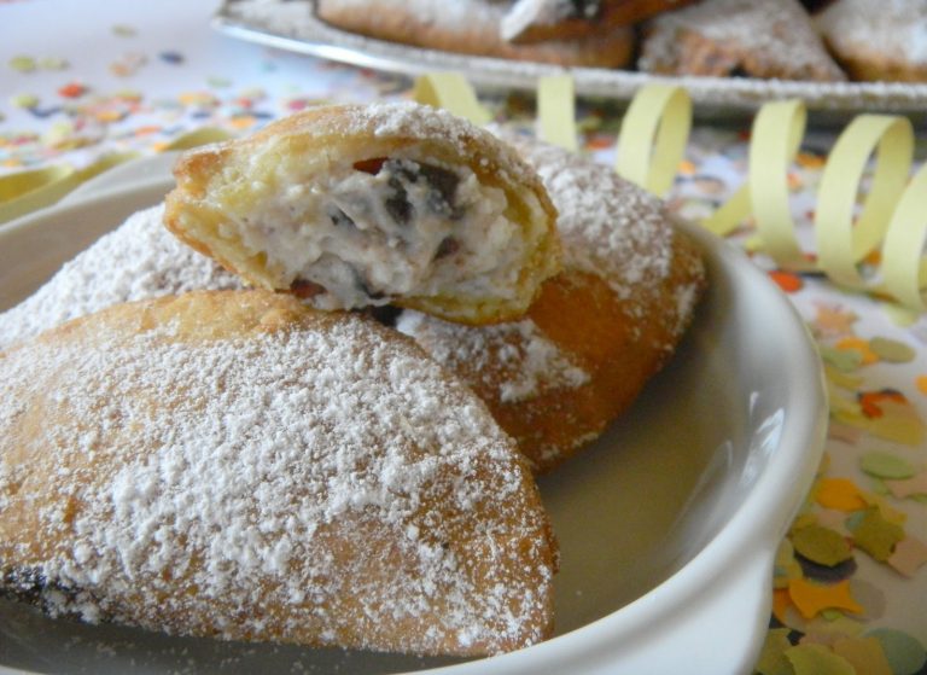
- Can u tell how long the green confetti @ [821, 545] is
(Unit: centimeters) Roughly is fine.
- around 1 cm
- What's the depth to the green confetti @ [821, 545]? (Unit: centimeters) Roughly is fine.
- around 23 cm
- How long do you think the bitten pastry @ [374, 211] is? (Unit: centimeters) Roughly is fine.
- around 6 cm
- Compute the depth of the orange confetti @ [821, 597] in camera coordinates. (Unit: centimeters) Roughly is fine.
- around 22 cm
